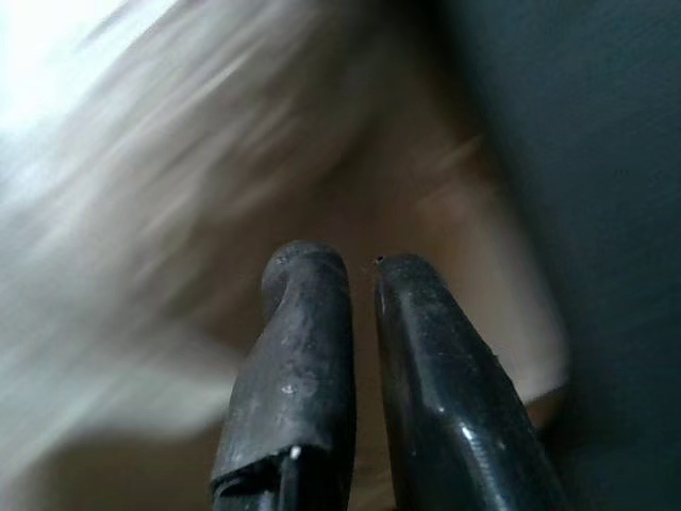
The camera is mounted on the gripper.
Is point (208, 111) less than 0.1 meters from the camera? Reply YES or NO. NO
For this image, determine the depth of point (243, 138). 143 millimeters.
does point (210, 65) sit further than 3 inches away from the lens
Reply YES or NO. YES
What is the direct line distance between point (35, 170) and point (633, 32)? Roughly 249 millimeters.
